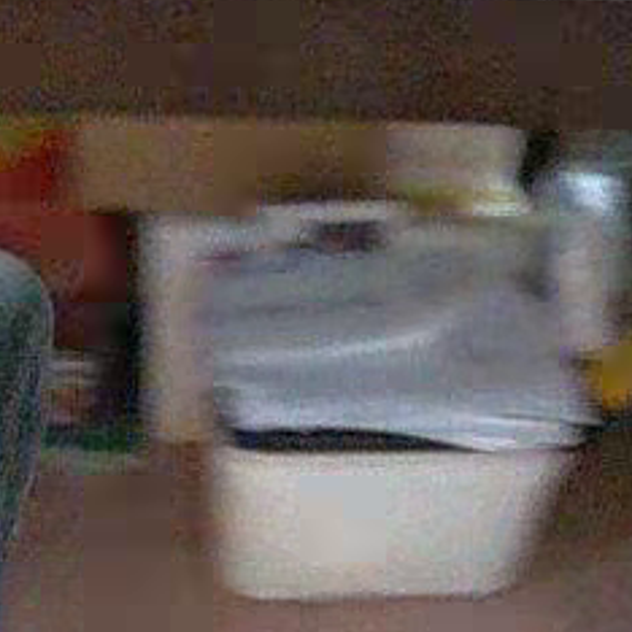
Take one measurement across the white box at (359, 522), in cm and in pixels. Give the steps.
Actual size ≈ 30.0 cm
Opposite edges: (215, 517), (538, 530)
Size in the image = √((538 − 215)² + (530 − 517)²) = 323 px
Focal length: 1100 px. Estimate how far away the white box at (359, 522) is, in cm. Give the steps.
Distance from the camera = focal length × actual size ÷ size in the image = 1100 × 30.0 ÷ 323 = 102.2 cm
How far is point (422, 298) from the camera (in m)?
1.009
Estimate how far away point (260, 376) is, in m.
0.915
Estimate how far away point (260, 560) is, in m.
1.018
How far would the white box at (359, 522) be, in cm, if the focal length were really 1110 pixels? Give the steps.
Distance from the camera = focal length × actual size ÷ size in the image = 1110 × 30.0 ÷ 323 = 103.1 cm
